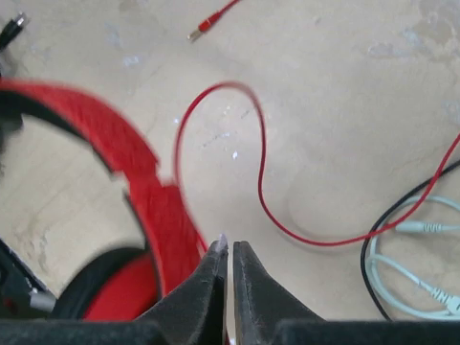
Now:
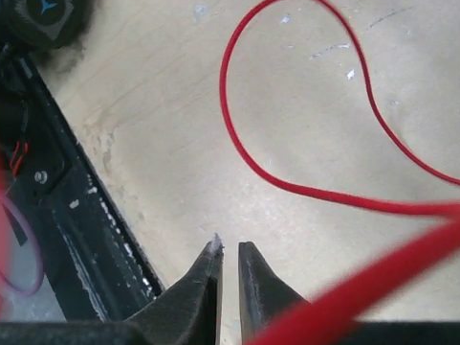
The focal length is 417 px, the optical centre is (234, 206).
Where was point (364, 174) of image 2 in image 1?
[262, 229]
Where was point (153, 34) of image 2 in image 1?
[67, 146]
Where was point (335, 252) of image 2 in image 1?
hidden
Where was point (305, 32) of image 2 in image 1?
[194, 128]
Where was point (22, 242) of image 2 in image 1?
out of view
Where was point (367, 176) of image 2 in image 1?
[264, 230]
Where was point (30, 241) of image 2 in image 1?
out of view
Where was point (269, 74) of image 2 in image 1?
[172, 164]
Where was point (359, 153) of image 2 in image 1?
[254, 213]
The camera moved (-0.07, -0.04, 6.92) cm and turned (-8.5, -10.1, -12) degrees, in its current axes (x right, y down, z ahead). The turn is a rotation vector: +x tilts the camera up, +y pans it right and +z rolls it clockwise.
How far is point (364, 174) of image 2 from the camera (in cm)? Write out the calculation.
Same point in image 1: (262, 229)
Lens distortion: small
Corrected for the turn = (262, 229) rotated by (8.5, 10.1, 12) degrees = (338, 180)
Disparity in x = 338 - 364 = -26 px
Pixels from centre = 338 - 234 = 104 px
Depth = (focal length * move right - pixels from centre * move ahead) / disparity = (417 * (-0.07) - 104 * 6.92) / (-26) = (-29.19 - 719.68) / (-26) = -748.87 / (-26) = 28.8 cm
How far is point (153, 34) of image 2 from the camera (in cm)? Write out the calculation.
Same point in image 1: (67, 146)
Lens distortion: small
Corrected for the turn = (67, 146) rotated by (8.5, 10.1, 12) degrees = (164, 60)
Disparity in y = 60 - 34 = 26 px
Pixels from centre = 60 - 206 = -146 px
Depth = (focal length * move down - pixels from centre * move ahead) / disparity = (417 * (-0.04) - (-146) * 6.92) / 26 = (-16.68 - (-1010.32)) / 26 = 993.64 / 26 = 38.2 cm
